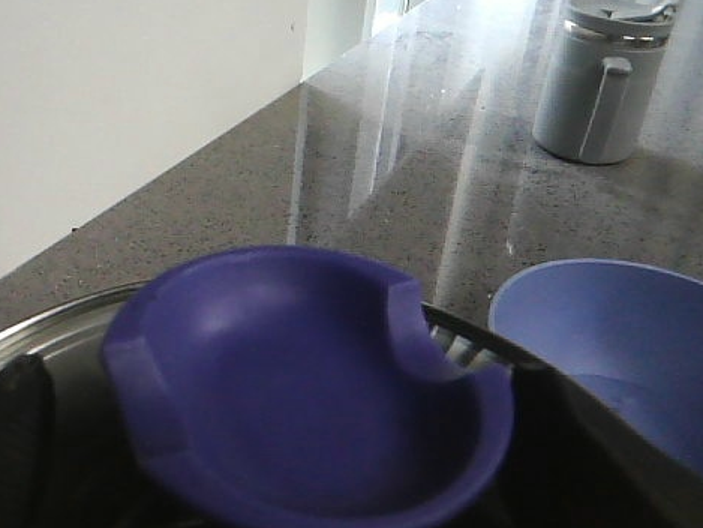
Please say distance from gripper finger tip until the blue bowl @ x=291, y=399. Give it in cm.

0.4 cm

